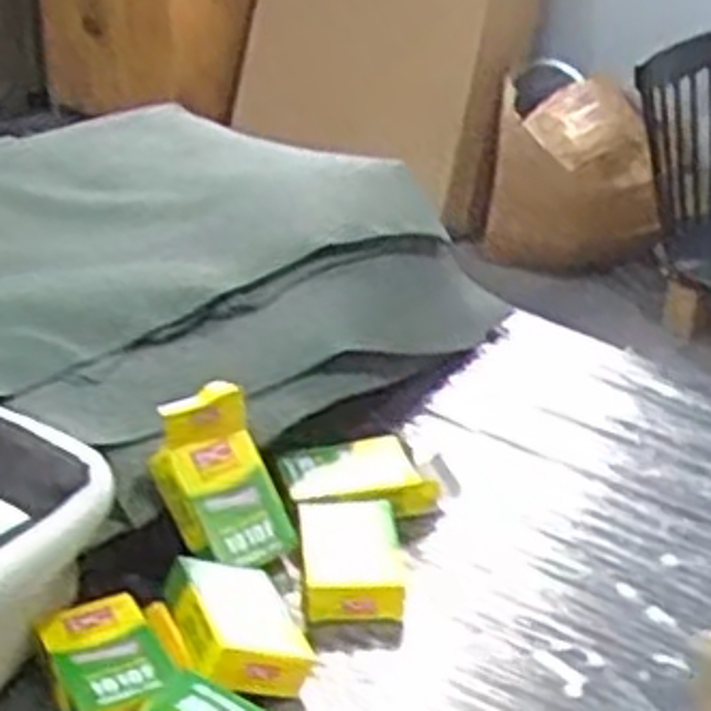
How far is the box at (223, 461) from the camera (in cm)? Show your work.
Edge pixels: (198, 389), (266, 566)
Actual size ≈ 14.9 cm
Apparent size = √((266 − 198)² + (566 − 389)²) = 190 px
Focal length ≈ 1310 px
Distance = focal length × actual size ÷ apparent size = 1310 × 14.9 ÷ 190 = 102.7 cm
